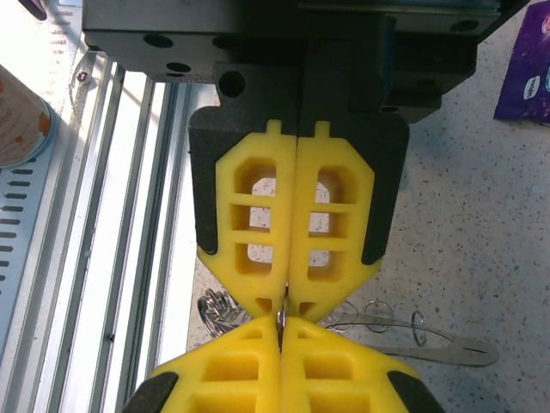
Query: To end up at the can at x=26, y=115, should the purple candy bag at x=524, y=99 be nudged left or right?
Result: Left
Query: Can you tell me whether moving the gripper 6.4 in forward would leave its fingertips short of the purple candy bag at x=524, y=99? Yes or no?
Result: Yes
